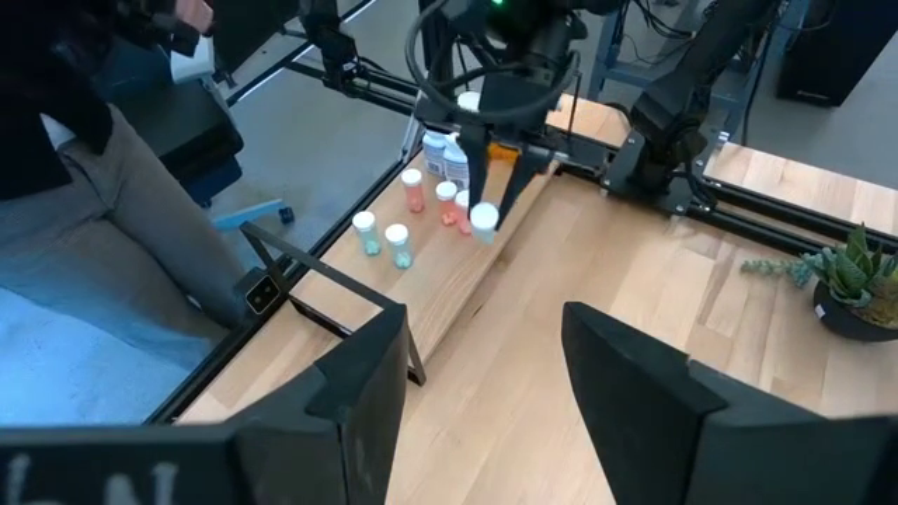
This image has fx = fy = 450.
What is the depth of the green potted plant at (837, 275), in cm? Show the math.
Real size ≈ 9.9 cm
Edges: (815, 308), (865, 234)
Apparent size = sqrt((865 - 815)^2 + (308 - 234)^2) = 89 px
Distance from the camera = focal length * real size / apparent size = 450 * 9.9 / 89 = 50.1 cm
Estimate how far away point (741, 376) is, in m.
0.512
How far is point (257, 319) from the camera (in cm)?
59.2
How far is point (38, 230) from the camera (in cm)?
68.9
